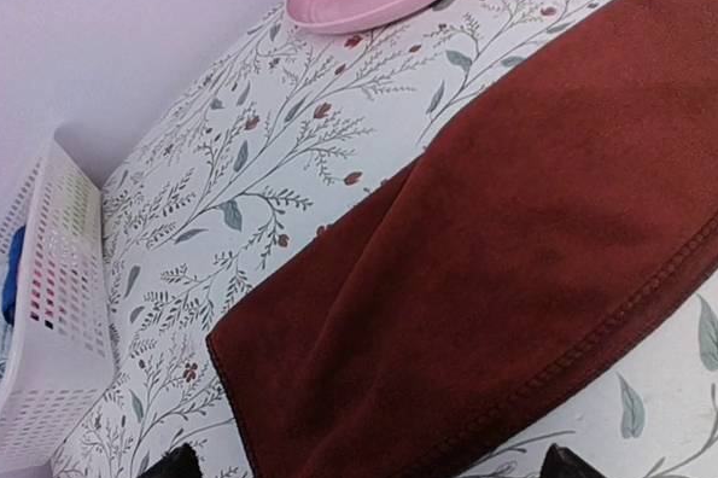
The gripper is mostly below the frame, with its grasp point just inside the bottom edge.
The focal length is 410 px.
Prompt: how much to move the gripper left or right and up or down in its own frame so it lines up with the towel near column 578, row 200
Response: You'd move 9.3 cm to the right and 4.2 cm up.

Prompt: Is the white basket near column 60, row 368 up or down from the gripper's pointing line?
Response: Shift down.

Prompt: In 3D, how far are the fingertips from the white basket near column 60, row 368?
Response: My estimate: 26.0 cm.

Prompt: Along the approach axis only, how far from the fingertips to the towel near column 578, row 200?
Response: Around 10.1 cm to go.

